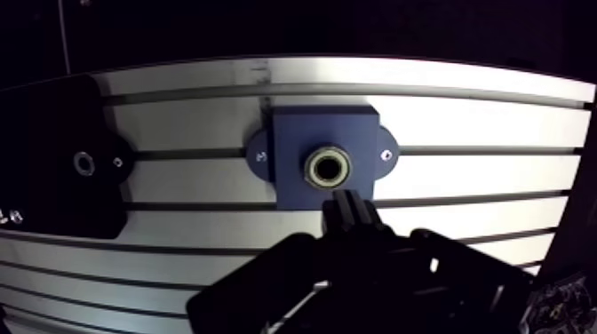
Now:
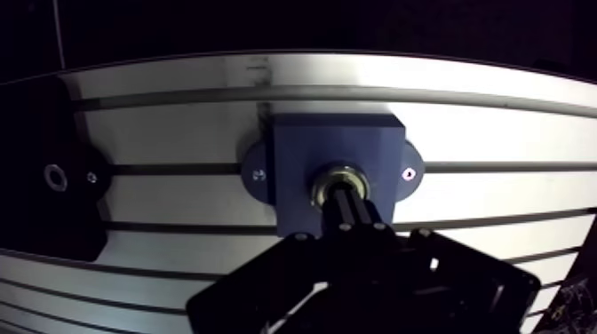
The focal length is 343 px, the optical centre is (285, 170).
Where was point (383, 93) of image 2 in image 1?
[362, 88]
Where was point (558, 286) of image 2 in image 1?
[539, 265]
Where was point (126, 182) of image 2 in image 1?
[147, 166]
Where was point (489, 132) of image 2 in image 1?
[457, 120]
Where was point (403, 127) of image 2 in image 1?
[378, 114]
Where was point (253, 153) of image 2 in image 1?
[256, 139]
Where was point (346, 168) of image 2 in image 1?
[333, 148]
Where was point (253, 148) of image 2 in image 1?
[256, 135]
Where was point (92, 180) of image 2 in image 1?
[118, 165]
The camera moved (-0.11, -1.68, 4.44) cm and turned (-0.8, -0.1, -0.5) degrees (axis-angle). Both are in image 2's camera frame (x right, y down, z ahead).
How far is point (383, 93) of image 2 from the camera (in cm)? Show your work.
Same point in image 1: (362, 88)
Lens distortion: small
With the camera's turn undone = (362, 88) rotated by (0.8, 0.1, 0.5) degrees = (364, 84)
Disparity in x = 364 - 383 = -19 px
Pixels from centre = 364 - 285 = 79 px
Depth = (focal length · move right - pixels from centre · move ahead) / disparity = (343 · (-0.11) - 79 · 4.44) / (-19) = (-37.73 - 350.76) / (-19) = -388.49 / (-19) = 20.4 cm
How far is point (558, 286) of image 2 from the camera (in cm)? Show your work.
Same point in image 1: (539, 265)
Lens distortion: too large to triangulate
Depth by eye ≈ 28.5 cm
